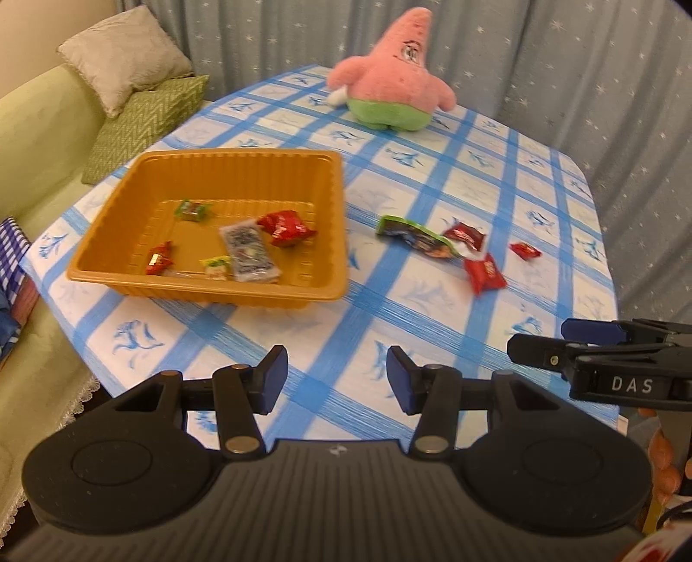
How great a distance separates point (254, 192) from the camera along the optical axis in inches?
15.68

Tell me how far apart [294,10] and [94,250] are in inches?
35.86

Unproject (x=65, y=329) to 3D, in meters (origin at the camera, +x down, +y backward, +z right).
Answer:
(0.064, -0.270, -0.314)

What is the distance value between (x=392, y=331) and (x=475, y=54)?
0.714 metres

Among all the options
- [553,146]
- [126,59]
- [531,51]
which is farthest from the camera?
[126,59]

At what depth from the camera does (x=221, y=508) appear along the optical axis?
41 millimetres

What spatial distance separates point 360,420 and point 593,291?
38.8 cm

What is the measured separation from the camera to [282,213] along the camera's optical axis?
13.79 inches

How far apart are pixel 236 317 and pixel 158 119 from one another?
2.818 feet

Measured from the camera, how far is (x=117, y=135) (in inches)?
32.18

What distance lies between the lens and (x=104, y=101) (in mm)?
780

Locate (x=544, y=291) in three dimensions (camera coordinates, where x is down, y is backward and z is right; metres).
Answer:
(0.023, -0.359, 0.269)

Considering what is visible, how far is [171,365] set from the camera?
0.861 ft

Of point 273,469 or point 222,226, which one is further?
point 222,226

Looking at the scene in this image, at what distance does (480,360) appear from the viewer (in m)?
0.295

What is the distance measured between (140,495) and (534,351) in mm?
190

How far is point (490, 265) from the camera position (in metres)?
0.339

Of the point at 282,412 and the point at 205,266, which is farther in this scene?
the point at 205,266

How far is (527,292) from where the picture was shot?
0.355 meters

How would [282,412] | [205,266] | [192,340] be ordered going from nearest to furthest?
[282,412], [192,340], [205,266]

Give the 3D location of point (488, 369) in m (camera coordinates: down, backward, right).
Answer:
(0.096, -0.288, 0.150)

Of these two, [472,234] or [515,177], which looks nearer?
[472,234]

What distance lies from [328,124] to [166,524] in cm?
61.1
